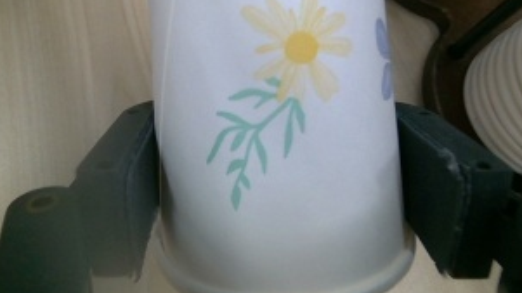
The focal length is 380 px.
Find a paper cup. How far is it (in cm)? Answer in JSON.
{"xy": [285, 236], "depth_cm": 5.8}
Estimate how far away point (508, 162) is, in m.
0.157
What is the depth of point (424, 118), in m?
0.079
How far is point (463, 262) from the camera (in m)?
0.063
